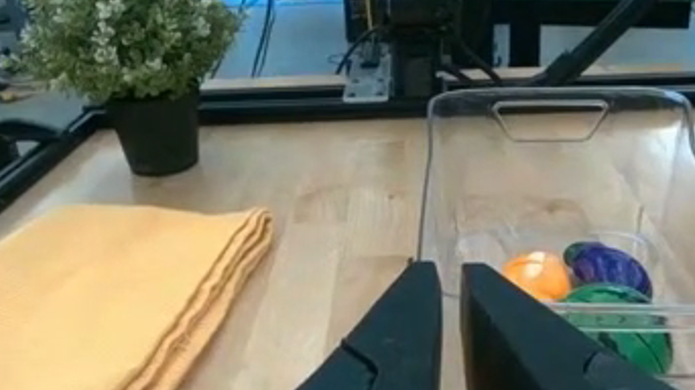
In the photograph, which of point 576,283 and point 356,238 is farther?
point 356,238

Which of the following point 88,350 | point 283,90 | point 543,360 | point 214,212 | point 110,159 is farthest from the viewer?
point 283,90

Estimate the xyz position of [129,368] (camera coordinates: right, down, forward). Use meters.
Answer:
(-0.112, 0.089, 0.347)

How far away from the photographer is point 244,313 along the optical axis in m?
0.421

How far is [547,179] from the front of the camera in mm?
544

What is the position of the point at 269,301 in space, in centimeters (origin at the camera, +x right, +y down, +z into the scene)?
(-5.0, 6.8, 43.0)

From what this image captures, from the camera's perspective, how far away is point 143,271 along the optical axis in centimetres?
44.1

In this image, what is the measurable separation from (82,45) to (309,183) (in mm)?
211

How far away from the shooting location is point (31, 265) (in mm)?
453

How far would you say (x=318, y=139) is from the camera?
67.6cm

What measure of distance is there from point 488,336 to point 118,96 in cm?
51.1

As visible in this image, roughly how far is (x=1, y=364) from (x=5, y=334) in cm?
2.9

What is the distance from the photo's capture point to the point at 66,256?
465mm

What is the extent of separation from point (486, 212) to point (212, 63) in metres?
0.263

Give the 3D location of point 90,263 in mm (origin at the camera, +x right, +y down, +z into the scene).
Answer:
(-172, 46, 456)

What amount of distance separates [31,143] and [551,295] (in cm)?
54.6

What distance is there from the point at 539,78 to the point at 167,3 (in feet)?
1.309

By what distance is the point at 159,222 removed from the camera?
1.649ft

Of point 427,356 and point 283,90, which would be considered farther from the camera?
point 283,90

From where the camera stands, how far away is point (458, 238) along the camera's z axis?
1.584ft

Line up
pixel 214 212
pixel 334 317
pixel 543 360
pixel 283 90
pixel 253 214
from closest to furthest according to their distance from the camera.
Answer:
pixel 543 360, pixel 334 317, pixel 253 214, pixel 214 212, pixel 283 90

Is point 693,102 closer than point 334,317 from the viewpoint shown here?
No

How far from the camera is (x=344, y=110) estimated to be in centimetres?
71.4
